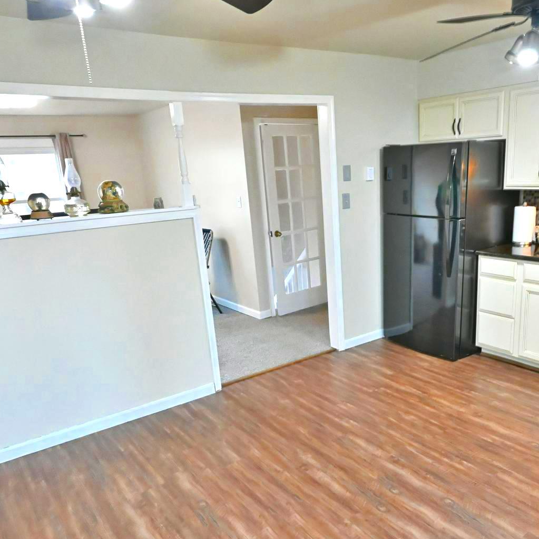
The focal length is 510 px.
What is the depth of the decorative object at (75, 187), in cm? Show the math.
Endpoints: (72, 159), (74, 216)
Real span ≈ 35.3 cm
Span in pixels = √((74 - 72)² + (216 - 159)²) = 57 px
Depth = focal length · real span / span in pixels = 510 · 35.3 / 57 = 315.8 cm
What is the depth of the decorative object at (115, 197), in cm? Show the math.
Endpoints: (113, 180), (113, 213)
Real span ≈ 20.8 cm
Span in pixels = 213 - 180 = 33 px
Depth = focal length · real span / span in pixels = 510 · 20.8 / 33 = 321.5 cm
